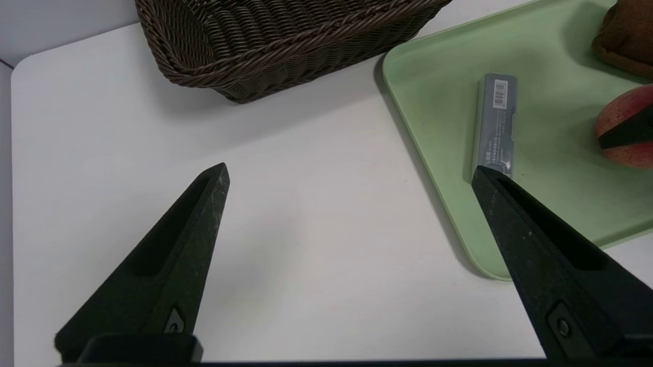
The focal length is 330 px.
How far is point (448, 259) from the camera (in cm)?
30.4
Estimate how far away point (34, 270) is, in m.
0.33
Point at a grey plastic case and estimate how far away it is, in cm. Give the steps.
Position in the image: (495, 122)
Edge pixels: (476, 123), (513, 125)
Size in pixels = √((513 - 476)² + (125 - 123)²) = 37 px
Physical size ≈ 3.5 cm
Distance = focal length · physical size / size in pixels = 330 · 3.5 / 37 = 31.2 cm
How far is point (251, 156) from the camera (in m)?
0.35
